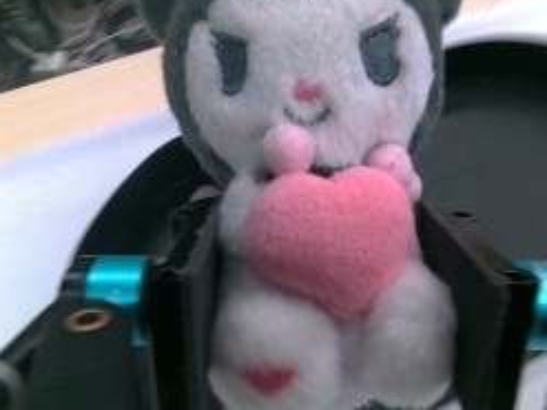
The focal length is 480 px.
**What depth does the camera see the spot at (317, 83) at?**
2.9 in

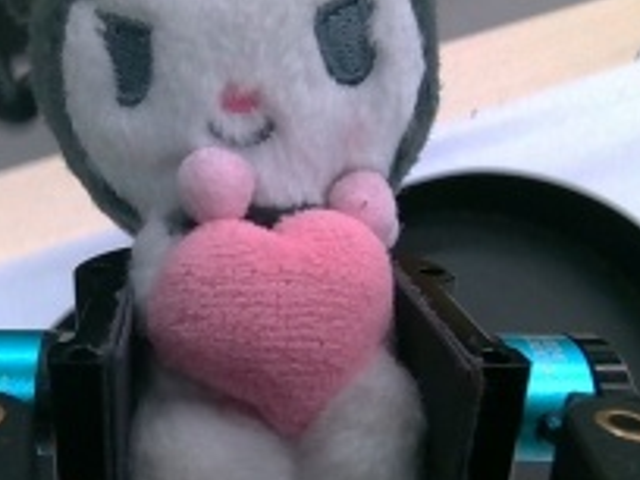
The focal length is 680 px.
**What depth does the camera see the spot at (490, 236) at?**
13.7 in

